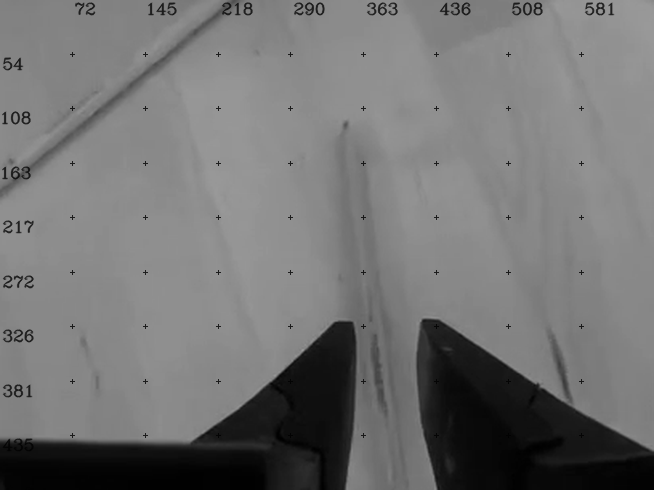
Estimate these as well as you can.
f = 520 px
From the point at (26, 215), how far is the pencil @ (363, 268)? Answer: Around 0.137 meters.
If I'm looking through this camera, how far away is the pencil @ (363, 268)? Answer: Around 0.185 meters.
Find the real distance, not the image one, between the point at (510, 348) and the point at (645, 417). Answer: Around 0.049 meters.
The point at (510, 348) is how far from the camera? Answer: Around 0.177 meters.
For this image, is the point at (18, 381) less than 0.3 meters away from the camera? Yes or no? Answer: Yes.
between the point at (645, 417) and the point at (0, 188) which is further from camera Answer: The point at (0, 188).
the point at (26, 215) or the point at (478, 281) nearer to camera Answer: The point at (478, 281).
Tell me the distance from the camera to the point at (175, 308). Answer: Around 0.196 meters.
